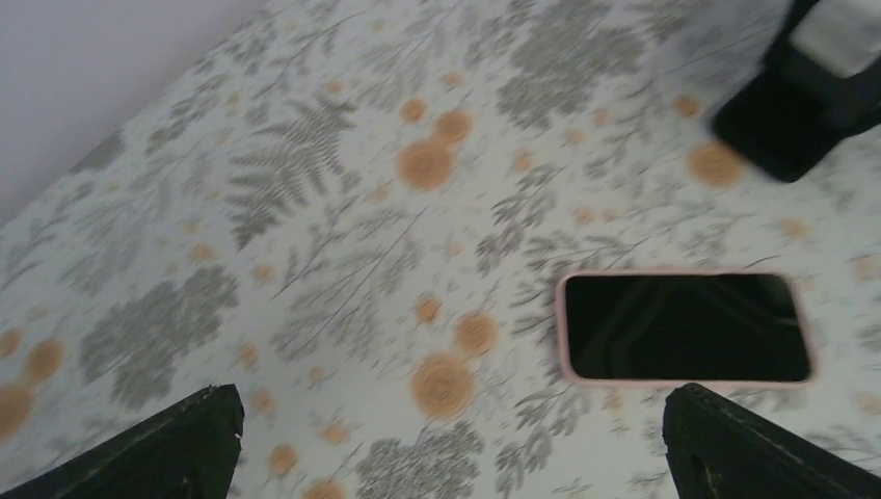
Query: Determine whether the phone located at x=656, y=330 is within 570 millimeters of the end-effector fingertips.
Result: yes
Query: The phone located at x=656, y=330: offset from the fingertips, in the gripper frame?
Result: right by 133 millimeters, down by 97 millimeters and forward by 168 millimeters
